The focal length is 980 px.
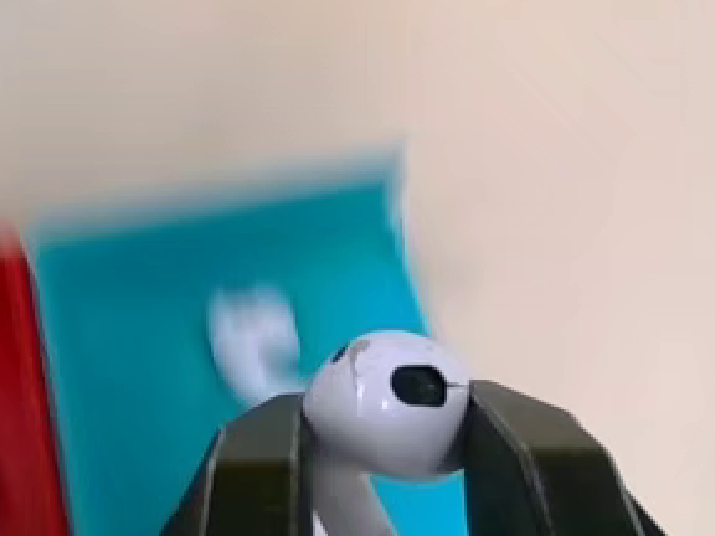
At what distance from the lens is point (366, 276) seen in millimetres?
214

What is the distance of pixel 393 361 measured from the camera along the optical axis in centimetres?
9.7

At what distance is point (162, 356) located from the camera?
201mm

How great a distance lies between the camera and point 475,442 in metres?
0.09

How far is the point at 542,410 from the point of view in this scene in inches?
3.49

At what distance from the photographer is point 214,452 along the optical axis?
7.9 cm

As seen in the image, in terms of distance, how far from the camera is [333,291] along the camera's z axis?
0.693 ft

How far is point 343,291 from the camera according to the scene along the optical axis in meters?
0.21
